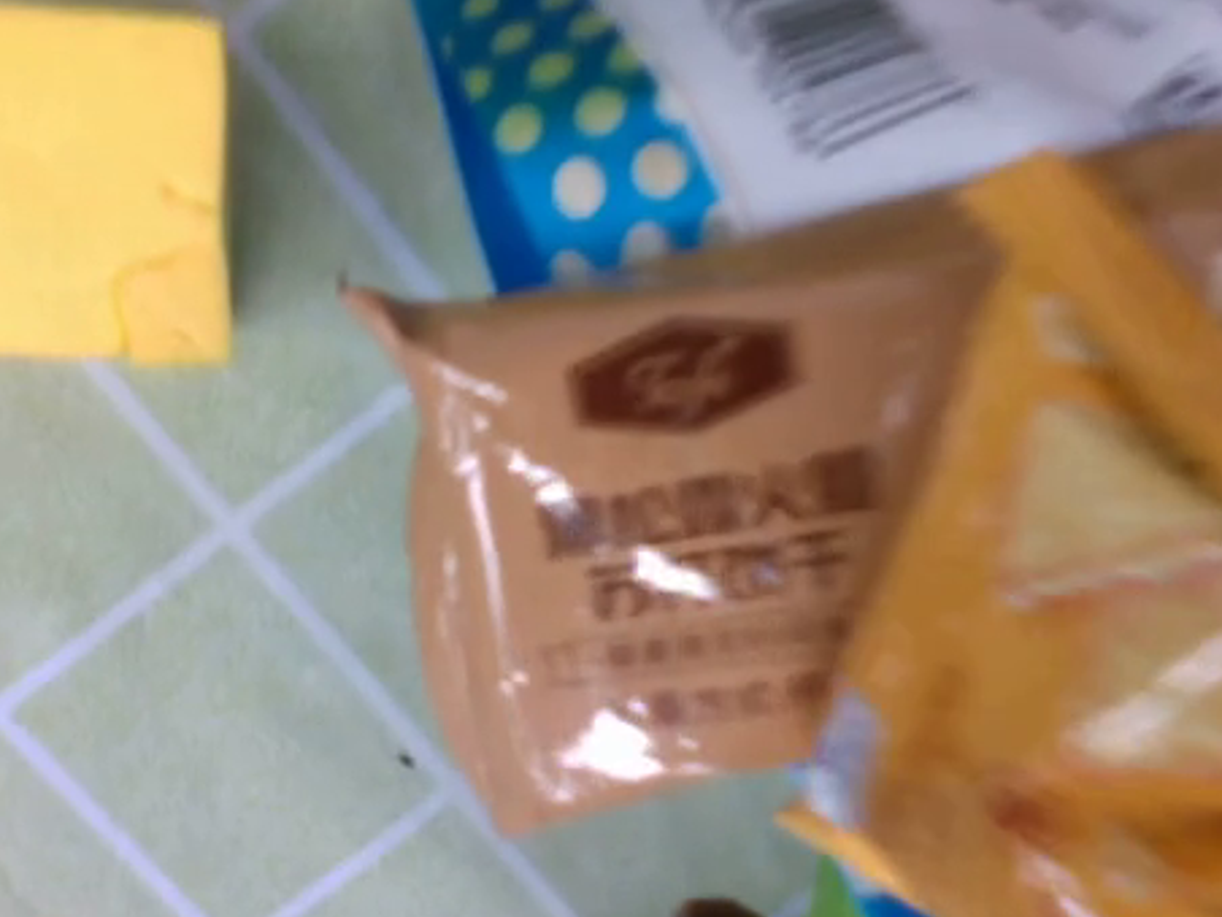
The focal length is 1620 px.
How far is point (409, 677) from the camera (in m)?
0.222
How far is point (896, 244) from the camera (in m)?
0.156
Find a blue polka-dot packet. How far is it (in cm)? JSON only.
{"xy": [552, 66], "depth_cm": 18.0}
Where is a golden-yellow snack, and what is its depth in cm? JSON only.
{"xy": [1117, 688], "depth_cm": 12.5}
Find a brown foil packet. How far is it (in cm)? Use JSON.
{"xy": [658, 555], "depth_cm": 15.5}
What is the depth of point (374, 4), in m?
0.203
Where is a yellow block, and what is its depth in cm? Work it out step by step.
Position in the image: (50, 177)
Edges: (52, 6), (52, 358)
Size in pixels = 358 - 6 = 352 px
True size ≈ 3.5 cm
Depth = focal length × true size / size in pixels = 1620 × 3.5 / 352 = 16.1 cm
